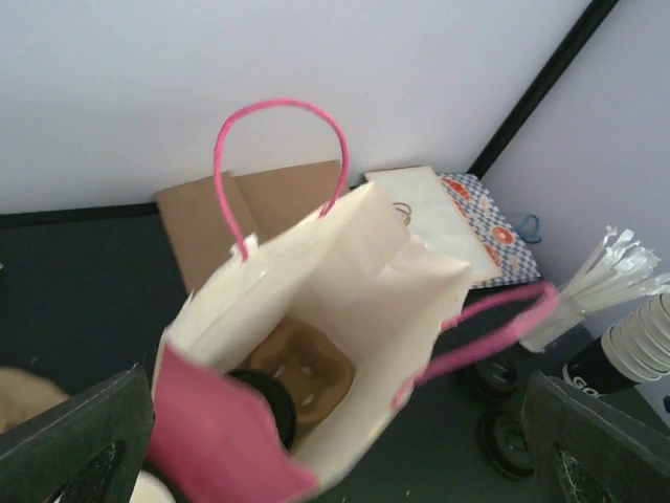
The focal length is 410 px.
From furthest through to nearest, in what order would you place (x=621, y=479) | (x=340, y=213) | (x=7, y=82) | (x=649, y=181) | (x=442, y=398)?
(x=649, y=181) → (x=442, y=398) → (x=7, y=82) → (x=340, y=213) → (x=621, y=479)

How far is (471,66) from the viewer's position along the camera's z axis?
0.695 meters

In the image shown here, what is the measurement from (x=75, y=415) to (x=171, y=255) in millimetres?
519

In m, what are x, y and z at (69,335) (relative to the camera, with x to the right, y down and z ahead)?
(-0.293, 0.089, 0.446)

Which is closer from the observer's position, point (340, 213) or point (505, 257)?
point (340, 213)

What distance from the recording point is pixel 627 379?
57.5 cm

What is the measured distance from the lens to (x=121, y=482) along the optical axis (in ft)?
0.270

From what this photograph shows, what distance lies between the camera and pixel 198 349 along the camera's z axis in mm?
281

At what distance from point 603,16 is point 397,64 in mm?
401

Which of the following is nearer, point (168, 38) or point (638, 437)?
point (638, 437)

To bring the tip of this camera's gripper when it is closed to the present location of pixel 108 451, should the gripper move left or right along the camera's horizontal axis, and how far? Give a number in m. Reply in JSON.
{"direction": "left", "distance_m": 0.046}

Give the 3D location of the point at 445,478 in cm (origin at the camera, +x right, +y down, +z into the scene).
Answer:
(13.0, 26.8, 48.8)

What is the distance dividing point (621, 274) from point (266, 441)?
0.523 meters

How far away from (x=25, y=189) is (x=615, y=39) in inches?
37.19

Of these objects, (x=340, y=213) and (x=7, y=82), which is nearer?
(x=340, y=213)

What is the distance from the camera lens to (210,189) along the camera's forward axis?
2.023 feet

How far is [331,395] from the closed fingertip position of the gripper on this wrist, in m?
0.377

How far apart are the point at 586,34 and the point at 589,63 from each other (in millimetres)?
50

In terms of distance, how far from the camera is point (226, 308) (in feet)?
0.925

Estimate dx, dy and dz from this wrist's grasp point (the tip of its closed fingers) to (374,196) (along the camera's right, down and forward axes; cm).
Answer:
(3.0, -8.0, 24.0)

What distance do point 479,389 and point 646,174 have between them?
483 millimetres

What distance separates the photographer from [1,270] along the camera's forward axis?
466 millimetres

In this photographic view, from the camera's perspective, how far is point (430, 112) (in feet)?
2.442

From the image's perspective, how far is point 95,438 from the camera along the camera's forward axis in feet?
0.242

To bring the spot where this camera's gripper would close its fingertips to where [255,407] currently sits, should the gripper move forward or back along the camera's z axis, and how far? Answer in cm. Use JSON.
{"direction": "forward", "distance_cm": 11.2}

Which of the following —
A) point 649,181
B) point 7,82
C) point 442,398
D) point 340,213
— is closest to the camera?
point 340,213

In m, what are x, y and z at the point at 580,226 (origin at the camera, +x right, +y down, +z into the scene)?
(0.480, -0.054, 0.801)
